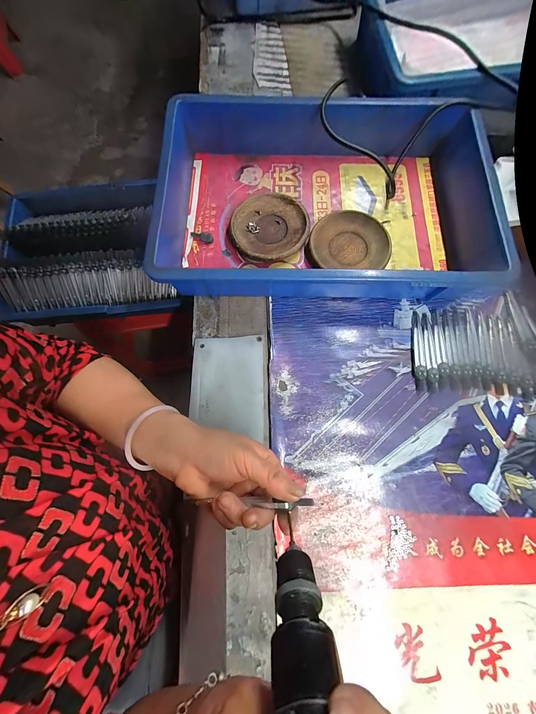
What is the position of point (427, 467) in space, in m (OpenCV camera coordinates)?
(0.197, 0.137, 0.313)

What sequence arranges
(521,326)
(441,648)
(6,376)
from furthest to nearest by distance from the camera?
(521,326), (441,648), (6,376)

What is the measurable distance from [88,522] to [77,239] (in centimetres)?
55.1

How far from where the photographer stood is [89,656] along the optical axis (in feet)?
0.57

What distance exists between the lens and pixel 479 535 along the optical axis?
0.969ft

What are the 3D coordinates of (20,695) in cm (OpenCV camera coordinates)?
(-13.8, 18.9, 14.1)

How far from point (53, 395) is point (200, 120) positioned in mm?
431

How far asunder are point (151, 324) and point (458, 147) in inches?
24.72

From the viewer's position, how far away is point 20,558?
0.16 m

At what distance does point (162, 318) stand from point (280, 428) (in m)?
0.40

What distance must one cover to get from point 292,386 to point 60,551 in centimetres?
25.8

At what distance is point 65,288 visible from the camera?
1.564 ft

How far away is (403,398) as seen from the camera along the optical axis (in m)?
0.34

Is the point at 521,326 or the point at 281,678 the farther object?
the point at 521,326

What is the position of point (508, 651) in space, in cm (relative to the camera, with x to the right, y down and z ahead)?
(25.4, 31.0, 26.8)

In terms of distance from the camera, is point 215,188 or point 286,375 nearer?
point 286,375

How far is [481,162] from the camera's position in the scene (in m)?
0.32

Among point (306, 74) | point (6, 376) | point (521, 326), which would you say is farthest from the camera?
point (306, 74)

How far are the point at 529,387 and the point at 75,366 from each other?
1.824 feet

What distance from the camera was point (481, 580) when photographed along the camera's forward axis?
0.928 ft

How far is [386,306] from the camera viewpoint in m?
0.36

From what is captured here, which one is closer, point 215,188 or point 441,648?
point 441,648

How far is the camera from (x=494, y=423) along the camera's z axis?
0.32 m
